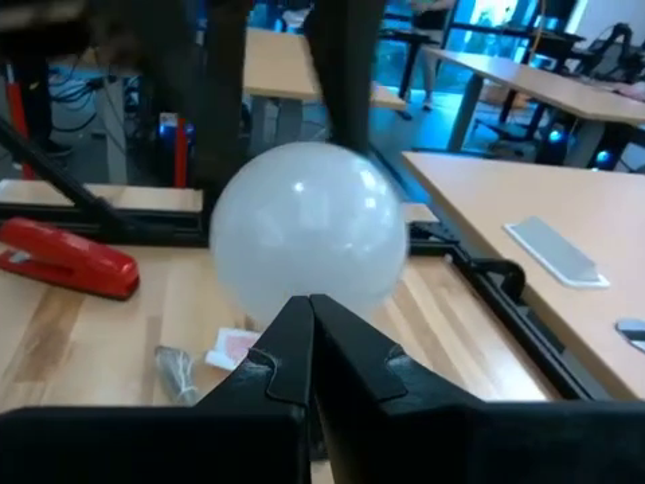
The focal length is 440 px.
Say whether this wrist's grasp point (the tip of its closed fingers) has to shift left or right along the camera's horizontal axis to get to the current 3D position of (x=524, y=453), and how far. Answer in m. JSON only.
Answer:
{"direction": "right", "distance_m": 0.017}

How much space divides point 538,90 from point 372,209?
9.650 ft

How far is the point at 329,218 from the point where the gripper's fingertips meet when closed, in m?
0.032

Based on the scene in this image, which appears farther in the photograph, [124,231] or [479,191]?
[479,191]

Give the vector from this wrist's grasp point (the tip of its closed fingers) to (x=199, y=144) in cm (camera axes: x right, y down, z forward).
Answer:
(-3.9, -4.8, 2.7)

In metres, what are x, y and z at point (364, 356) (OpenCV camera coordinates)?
(0.007, 0.019, 0.074)

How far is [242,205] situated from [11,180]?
73.3 centimetres

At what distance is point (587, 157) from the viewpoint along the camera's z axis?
2.686 metres

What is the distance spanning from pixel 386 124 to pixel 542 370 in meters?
3.527

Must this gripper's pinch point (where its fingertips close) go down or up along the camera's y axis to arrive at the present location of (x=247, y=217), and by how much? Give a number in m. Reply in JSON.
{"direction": "up", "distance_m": 0.025}

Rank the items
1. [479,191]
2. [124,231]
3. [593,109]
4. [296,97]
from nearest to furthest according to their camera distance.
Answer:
[124,231] → [479,191] → [296,97] → [593,109]

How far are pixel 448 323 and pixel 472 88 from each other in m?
3.268

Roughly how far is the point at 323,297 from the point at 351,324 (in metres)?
0.017

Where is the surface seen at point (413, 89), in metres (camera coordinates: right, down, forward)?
(0.853, -1.455, 4.252)

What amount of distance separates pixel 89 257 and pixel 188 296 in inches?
4.82

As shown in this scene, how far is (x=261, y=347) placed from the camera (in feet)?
0.247

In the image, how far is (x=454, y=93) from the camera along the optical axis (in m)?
4.289

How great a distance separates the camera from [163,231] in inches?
23.27

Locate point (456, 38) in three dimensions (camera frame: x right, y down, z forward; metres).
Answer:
(1.186, -1.822, 4.008)

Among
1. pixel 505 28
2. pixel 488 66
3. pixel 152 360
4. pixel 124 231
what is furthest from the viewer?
pixel 505 28

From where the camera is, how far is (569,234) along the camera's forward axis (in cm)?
86.2

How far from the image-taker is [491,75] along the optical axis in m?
2.939

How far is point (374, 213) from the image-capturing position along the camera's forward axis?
0.448 feet

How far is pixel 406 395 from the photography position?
0.063 m

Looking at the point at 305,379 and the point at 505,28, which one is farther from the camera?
the point at 505,28

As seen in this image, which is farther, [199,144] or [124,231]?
[124,231]

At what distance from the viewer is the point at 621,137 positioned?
9.623 ft
